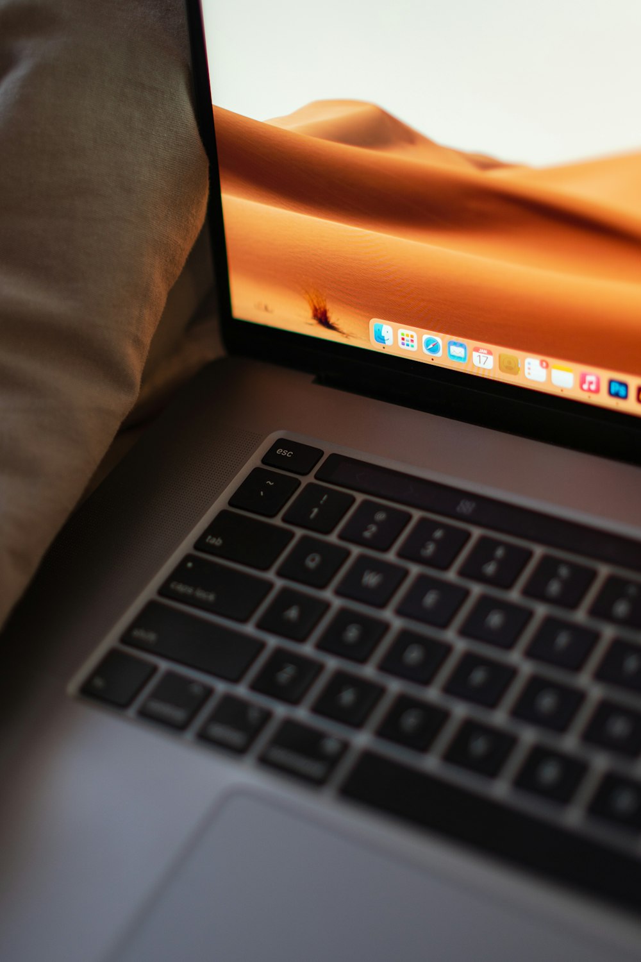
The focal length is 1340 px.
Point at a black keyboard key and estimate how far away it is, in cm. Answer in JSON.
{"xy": [192, 642], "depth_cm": 39.3}
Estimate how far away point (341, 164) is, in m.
0.433
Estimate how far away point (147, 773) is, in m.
0.371
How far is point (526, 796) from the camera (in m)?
0.351
